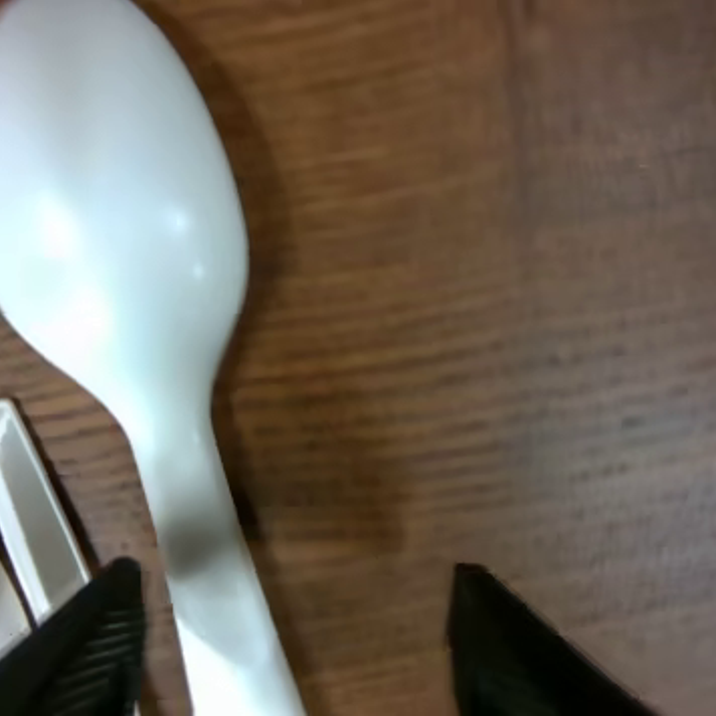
Does the white spoon at pixel <111, 256> lie closer than 4.1 cm to the tips of the claw? Return a boolean.
=> False
